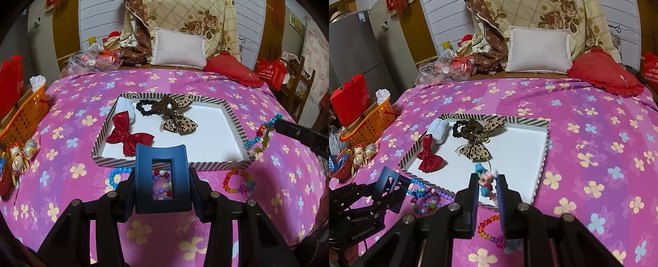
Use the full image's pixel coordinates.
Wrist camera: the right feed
is pixel <456, 142> behind pixel <421, 62> depth-wise
Options: No | Yes
Answer:
No
What's nearer the camera in this picture, pixel <383, 93> or pixel <591, 172>?
Options: pixel <591, 172> | pixel <383, 93>
Answer:
pixel <591, 172>
what depth is pixel <474, 152> at
Options: 16.9 centimeters | 32.8 centimeters
Answer:
32.8 centimeters
From this vantage point, how far off is pixel <570, 79>?
Options: 25.1 centimeters | 54.1 centimeters
Answer:
54.1 centimeters
Estimate the camera's range to pixel <457, 61>.
Options: 407.7 centimeters | 91.1 centimeters | 192.7 centimeters | 43.1 centimeters
Answer:
91.1 centimeters
Could you tell me how far apart pixel <570, 79> and pixel <421, 62> really are?
Options: 279.6 centimeters | 569.9 centimeters | 137.2 centimeters
Answer:
137.2 centimeters
